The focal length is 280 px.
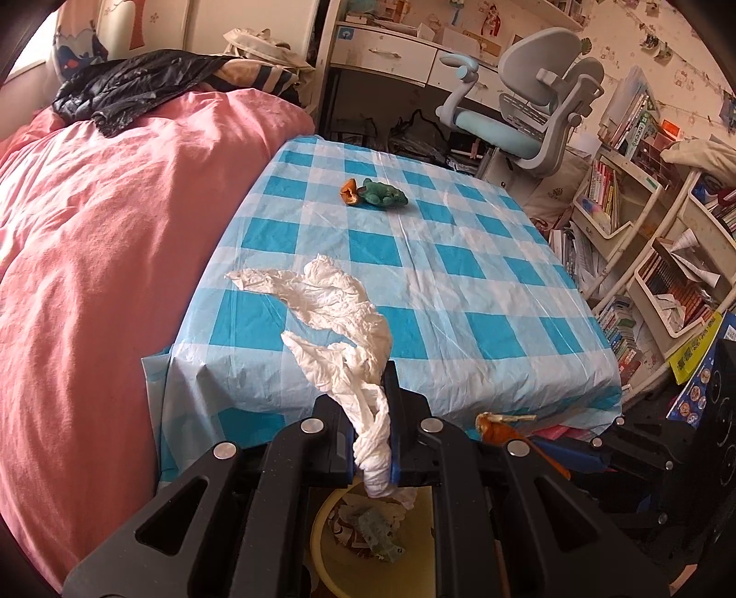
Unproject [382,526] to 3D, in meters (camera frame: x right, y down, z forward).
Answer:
(0.029, 0.413, 0.391)

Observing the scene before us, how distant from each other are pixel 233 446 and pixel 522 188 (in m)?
1.215

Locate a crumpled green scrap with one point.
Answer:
(384, 193)

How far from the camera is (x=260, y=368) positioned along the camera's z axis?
0.177 m

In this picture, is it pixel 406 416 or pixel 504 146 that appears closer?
pixel 406 416

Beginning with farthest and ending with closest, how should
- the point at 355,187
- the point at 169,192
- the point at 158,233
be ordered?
the point at 355,187 > the point at 169,192 > the point at 158,233

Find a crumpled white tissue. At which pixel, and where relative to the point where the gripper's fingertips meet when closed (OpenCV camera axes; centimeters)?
[340, 318], offset (-1.0, -2.7, -1.5)

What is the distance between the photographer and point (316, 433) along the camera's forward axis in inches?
2.91

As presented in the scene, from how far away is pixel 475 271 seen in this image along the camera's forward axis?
319 mm

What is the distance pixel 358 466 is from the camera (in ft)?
0.242

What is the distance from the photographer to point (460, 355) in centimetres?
22.3

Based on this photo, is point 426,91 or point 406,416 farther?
point 426,91

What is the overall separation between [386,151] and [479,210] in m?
1.100

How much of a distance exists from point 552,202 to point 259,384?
1.146 metres

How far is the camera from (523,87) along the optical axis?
0.535 metres

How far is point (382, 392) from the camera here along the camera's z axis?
9.0cm

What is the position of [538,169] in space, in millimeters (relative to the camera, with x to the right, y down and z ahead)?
(500, -377, 648)

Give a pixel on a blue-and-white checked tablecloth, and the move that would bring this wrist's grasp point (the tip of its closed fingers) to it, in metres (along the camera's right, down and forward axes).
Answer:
(415, 285), offset (0.048, -0.048, 0.144)

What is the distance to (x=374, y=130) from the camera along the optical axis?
1376mm

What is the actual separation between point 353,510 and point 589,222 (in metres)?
1.089
